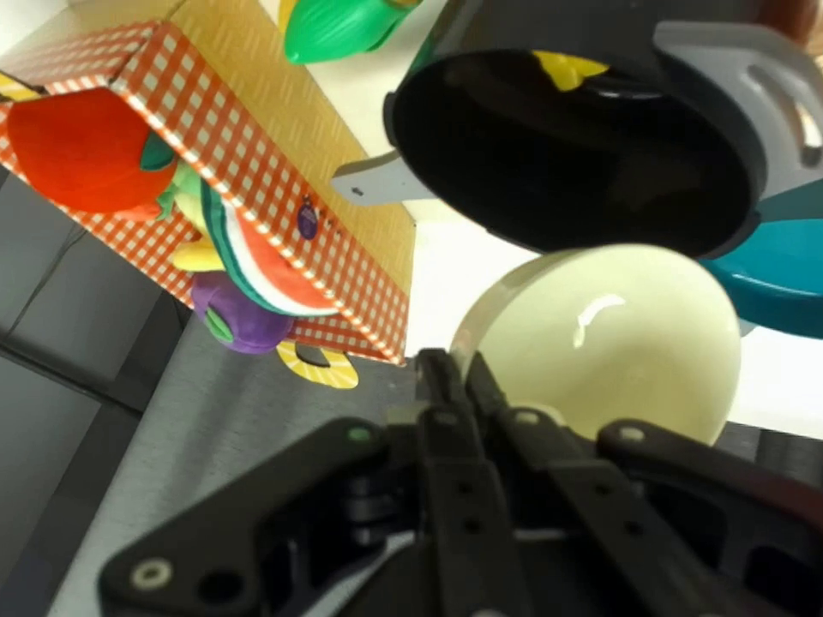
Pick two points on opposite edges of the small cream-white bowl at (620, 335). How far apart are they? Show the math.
True size ≈ 7.8 cm
Edges: (455, 338), (741, 346)
Apparent size = sqrt((741 - 455)^2 + (346 - 338)^2) = 286 px
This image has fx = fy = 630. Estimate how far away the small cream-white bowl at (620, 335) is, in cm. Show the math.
Distance = focal length * true size / apparent size = 630 * 7.8 / 286 = 17.2 cm
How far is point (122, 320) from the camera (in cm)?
276.9
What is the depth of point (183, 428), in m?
1.584
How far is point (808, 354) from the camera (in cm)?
40.4
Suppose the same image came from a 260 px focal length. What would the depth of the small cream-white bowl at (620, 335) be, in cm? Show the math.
Distance = focal length * true size / apparent size = 260 * 7.8 / 286 = 7.1 cm
